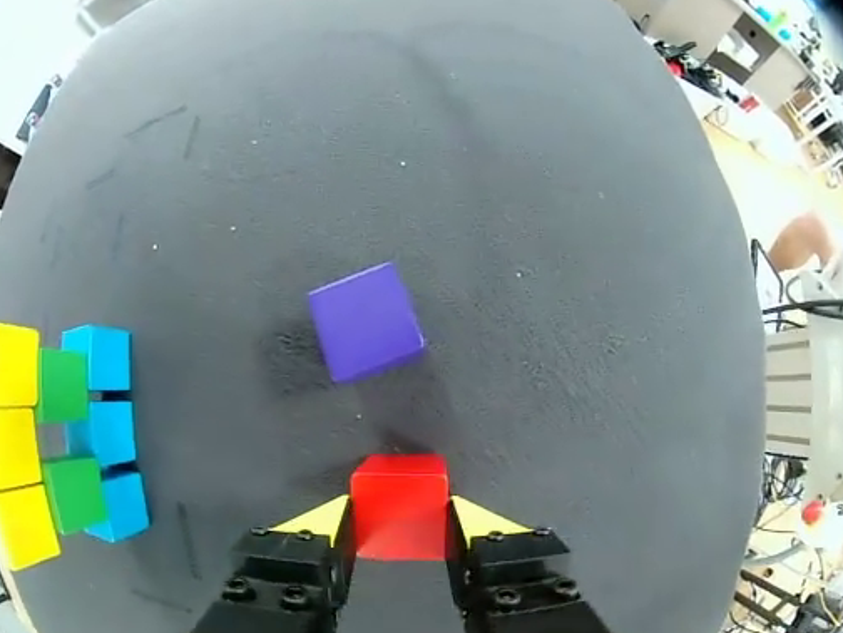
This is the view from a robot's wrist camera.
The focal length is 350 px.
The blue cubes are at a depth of 122 mm.
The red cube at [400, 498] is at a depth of 102 mm.
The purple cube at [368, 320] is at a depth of 106 mm.
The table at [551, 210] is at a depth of 135 mm.
